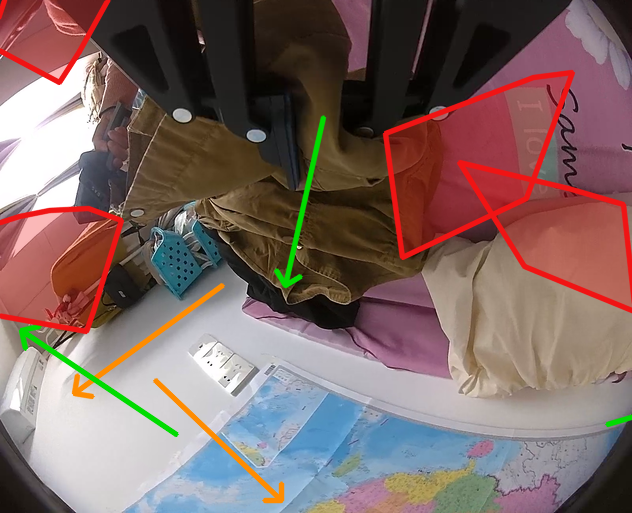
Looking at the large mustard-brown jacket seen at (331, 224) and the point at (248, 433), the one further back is the point at (248, 433).
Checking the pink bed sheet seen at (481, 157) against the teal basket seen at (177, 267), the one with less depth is the pink bed sheet.
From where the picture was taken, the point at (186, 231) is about 94.3 cm away.
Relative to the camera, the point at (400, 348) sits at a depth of 37.6 cm.
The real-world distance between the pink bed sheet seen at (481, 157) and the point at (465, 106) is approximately 5.5 cm.
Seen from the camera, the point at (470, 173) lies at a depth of 21.1 cm.
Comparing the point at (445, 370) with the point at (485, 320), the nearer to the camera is the point at (485, 320).
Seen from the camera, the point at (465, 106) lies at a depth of 17.7 cm.
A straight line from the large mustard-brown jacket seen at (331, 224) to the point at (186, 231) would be 88.4 cm long.
